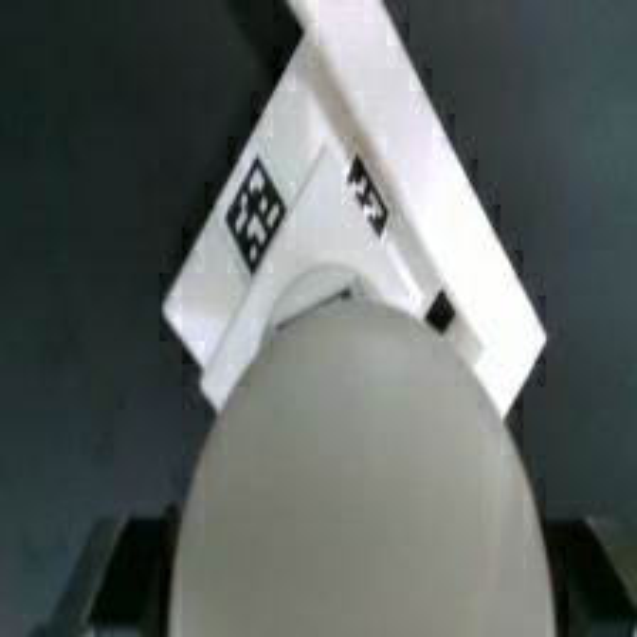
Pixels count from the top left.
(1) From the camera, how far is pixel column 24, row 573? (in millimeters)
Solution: 203 millimeters
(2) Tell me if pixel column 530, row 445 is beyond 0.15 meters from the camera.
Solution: yep
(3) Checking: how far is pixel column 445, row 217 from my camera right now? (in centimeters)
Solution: 17.2 centimeters
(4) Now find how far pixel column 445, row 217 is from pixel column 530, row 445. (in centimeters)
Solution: 9.8 centimeters
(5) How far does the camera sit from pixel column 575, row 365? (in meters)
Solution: 0.223 meters
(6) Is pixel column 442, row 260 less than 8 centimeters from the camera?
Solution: nope
